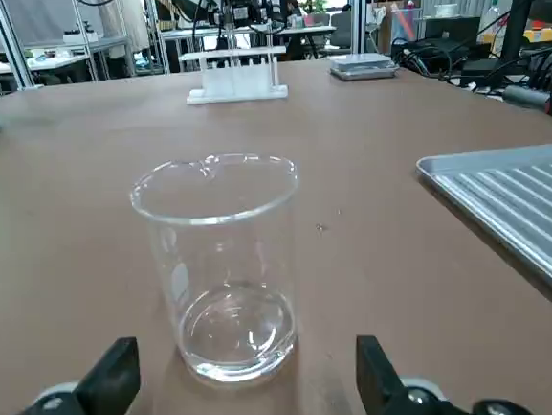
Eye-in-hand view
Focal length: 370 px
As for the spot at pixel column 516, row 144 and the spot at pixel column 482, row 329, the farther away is the spot at pixel column 516, row 144.
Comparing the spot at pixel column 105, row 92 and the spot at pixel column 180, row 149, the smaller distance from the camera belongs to the spot at pixel column 180, row 149.
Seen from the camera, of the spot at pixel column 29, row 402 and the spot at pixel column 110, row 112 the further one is the spot at pixel column 110, row 112.
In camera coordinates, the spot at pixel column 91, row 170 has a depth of 48 cm.
